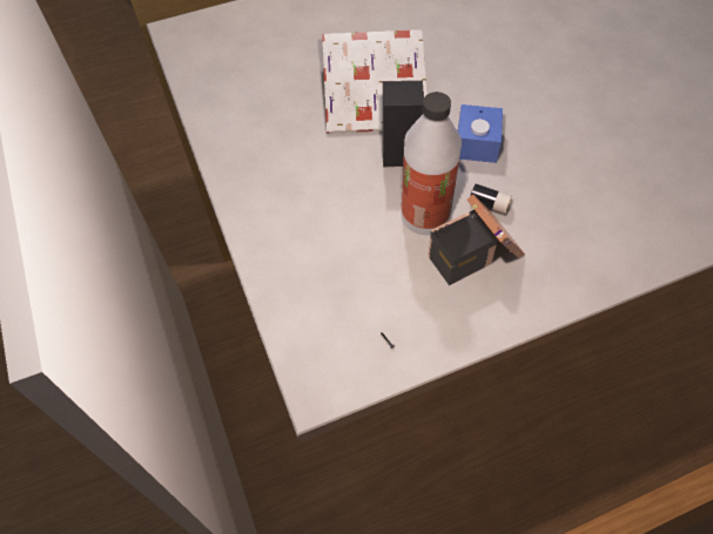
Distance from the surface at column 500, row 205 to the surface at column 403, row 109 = 17.5 centimetres
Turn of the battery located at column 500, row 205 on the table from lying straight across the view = 25 deg
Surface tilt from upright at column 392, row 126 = 0 deg
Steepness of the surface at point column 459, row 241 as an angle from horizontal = 0 deg
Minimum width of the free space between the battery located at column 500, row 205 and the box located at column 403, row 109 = 8.4 centimetres
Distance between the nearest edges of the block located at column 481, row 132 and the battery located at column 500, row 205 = 5.3 centimetres
